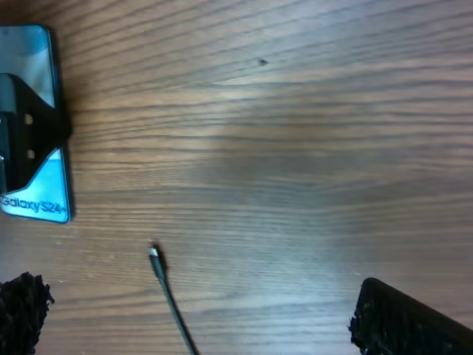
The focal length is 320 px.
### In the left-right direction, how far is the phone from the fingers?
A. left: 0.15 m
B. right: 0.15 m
A.

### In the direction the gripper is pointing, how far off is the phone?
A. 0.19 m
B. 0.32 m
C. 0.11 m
A.

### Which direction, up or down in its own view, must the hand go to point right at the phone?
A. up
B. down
A.

